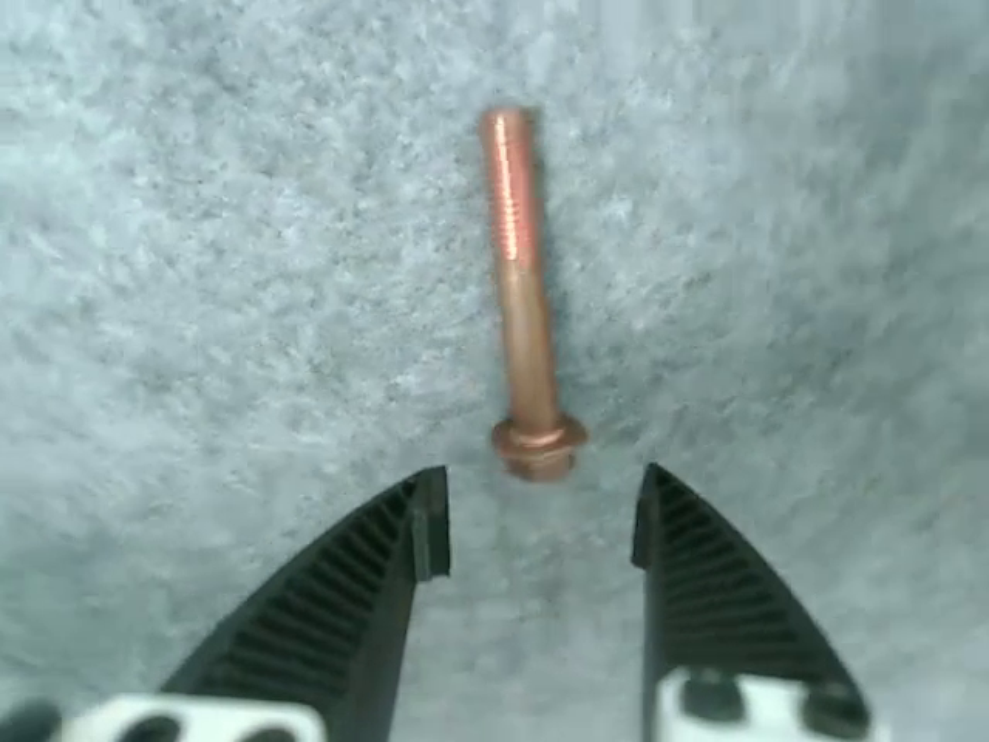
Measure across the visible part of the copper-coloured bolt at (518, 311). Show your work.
True span: about 7.7 cm
Edge pixels: (486, 112), (546, 480)
Span in the image = sqrt((546 - 486)^2 + (480 - 112)^2) = 373 px
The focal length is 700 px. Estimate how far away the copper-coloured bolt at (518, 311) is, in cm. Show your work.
Distance = focal length * true span / span in the image = 700 * 7.7 / 373 = 14.5 cm
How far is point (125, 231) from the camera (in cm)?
13.7
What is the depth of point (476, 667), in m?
0.19
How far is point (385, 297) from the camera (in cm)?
14.5
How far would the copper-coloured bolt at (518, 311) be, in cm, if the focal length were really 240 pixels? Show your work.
Distance = focal length * true span / span in the image = 240 * 7.7 / 373 = 5.0 cm
